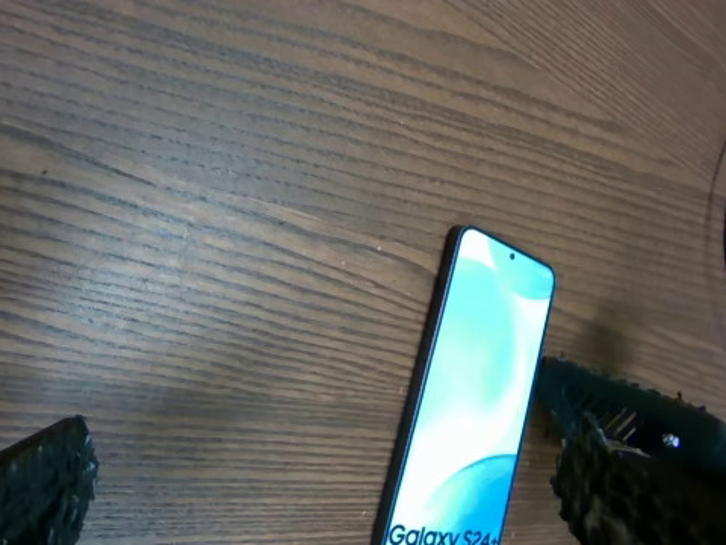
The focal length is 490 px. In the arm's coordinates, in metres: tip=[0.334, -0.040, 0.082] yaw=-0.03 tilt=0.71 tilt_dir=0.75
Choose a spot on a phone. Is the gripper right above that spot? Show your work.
Phone: pixel (472, 385)
Where the gripper would land: (197, 372)
Gap right in the image ≈ 0.130 m
Gap up in the image ≈ -0.016 m
Image right, in the arm's axes = (cos(yaw), sin(yaw)) = (cos(-0.03), sin(-0.03)) = (1.000, -0.030)
Image up, in the arm's axes = (-sin(yaw), cos(yaw)) = (0.030, 1.000)
Move = gap right × image right + gap up × image up = 0.130 × (1.000, -0.030) + (-0.016) × (0.030, 1.000) = (0.130, -0.020) m
Goal = tip + move = (0.334, -0.040) + (0.130, -0.020) = (0.464, -0.060) m
Length of the move = √(0.130² + (-0.020)²) = 0.132 m
Lined up (within 0.02 m)? 0.132 ≥ 0.02, so no
